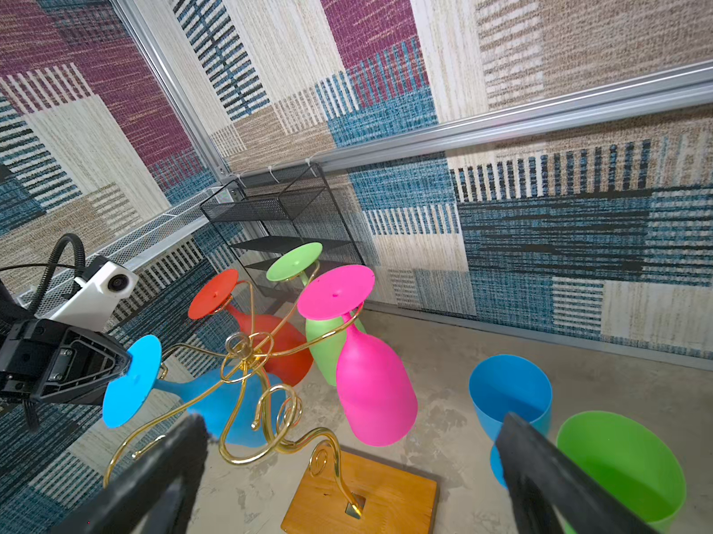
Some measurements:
Operator: depth of point (117, 291)
Give it in cm.
Robot: ~34.7 cm
Operator: depth from camera for point (579, 324)
Give it in cm.
Robot: ~54.4 cm
Operator: How far away does point (532, 315) sit from the point where this was shot? Give it in cm.
Robot: ~58.7 cm
Operator: From where this photo was taken, how far away is point (634, 127)? Give it in cm.
Robot: ~35.8 cm
Operator: Estimate how far from the lens point (40, 90) is. Give it in cm.
Robot: ~58.2 cm
Operator: Tell me how far into the scene point (359, 61) sits, measured from the camera. Give it in cm.
Robot: ~47.2 cm
Operator: depth from camera for point (407, 470)
Give it in cm.
Robot: ~46.7 cm
Operator: distance point (359, 61) and point (407, 470)
Give it in cm.
Robot: ~60.2 cm
